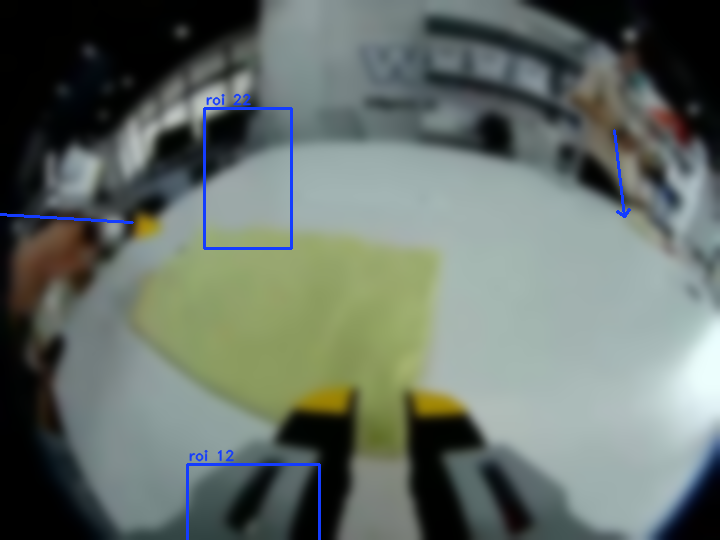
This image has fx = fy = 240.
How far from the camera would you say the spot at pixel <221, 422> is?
13 centimetres

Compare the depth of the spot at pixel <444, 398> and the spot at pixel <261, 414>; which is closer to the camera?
The spot at pixel <444, 398>

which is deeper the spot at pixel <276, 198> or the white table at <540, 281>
The spot at pixel <276, 198>

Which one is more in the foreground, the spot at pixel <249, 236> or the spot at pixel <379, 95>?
The spot at pixel <249, 236>

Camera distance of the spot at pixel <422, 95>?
136 centimetres

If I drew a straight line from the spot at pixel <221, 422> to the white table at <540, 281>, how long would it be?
35 centimetres

